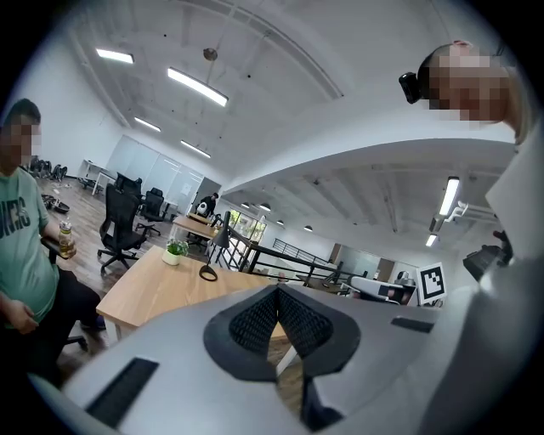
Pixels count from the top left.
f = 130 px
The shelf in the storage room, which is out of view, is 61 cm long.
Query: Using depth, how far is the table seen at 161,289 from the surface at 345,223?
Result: 6.81 m
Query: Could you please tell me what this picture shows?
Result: It shows a wide-angle view of a bright, open office, with a gripper in the foreground, a wooden table beyond it and a person on each side.
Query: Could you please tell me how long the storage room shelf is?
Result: 61 cm
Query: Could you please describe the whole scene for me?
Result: A gripper with dark, textured fingers points towards a light wooden table holding a small potted plant and a roll of black tape or similar dark ring. A person in a green T-shirt sits on the left holding a bottle or jar, and another person with a blurred face and a dark device on the head appears at the upper right. Behind them is a spacious office with black chairs, more desks, a dark railing and bright ceiling lights.
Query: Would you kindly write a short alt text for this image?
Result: Fisheye view from a gripper facing a wooden table in an open office.
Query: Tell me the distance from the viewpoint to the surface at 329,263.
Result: 6.15 m
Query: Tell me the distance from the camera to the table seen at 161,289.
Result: 0.48 m
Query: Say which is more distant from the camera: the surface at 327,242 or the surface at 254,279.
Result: The surface at 327,242
